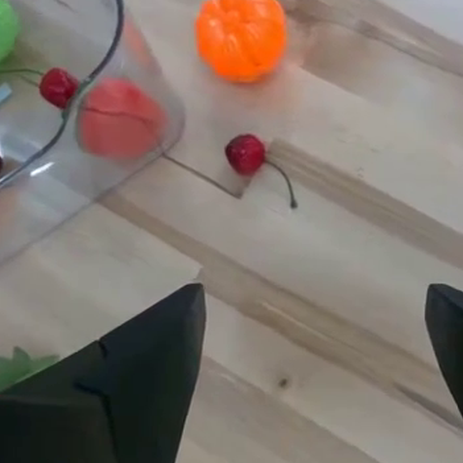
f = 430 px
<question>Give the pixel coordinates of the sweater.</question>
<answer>No sweater visible.</answer>
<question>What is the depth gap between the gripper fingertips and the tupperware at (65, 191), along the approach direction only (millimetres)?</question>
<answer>161</answer>
